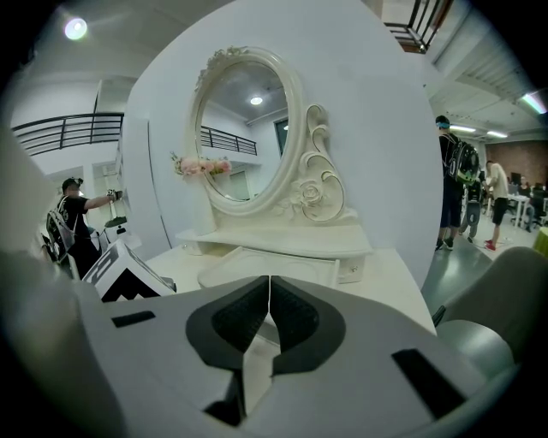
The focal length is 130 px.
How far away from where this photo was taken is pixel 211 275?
0.233 m

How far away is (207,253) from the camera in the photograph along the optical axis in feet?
1.635

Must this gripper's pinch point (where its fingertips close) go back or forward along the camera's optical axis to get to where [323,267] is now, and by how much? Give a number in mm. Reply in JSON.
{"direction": "forward", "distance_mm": 100}

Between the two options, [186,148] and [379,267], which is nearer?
[379,267]

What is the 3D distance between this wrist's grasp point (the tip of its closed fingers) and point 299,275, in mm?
120

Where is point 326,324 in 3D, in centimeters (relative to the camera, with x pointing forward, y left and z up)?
(4.7, -2.5, -5.1)

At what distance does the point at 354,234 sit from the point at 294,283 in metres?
0.242

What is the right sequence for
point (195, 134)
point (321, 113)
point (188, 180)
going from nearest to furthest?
point (321, 113) < point (188, 180) < point (195, 134)

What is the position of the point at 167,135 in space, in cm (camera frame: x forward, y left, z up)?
(66.8, 73.7, 56.3)

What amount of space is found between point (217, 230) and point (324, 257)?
426 millimetres

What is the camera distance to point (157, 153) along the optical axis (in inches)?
31.01

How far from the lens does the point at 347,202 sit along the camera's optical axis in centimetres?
32.4

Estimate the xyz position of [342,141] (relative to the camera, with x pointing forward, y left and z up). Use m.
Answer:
(0.285, -0.184, 0.194)

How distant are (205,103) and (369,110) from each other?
0.659 meters

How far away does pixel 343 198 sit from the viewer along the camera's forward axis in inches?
11.85

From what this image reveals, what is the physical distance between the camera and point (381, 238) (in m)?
0.306

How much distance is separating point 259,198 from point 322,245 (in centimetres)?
24.2

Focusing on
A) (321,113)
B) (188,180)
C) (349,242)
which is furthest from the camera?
(188,180)

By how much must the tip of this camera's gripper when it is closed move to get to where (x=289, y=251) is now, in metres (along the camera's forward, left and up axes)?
(0.157, -0.043, -0.023)

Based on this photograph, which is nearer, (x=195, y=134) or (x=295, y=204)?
(x=295, y=204)

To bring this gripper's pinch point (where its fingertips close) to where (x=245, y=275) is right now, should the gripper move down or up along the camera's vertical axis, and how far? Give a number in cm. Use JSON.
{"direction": "down", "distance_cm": 6.0}

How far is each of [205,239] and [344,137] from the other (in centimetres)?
53.6

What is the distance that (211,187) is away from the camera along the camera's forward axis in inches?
20.12

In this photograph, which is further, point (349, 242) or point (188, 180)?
point (188, 180)

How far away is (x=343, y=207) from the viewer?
0.306m

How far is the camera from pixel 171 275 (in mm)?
367

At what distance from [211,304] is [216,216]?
497 mm
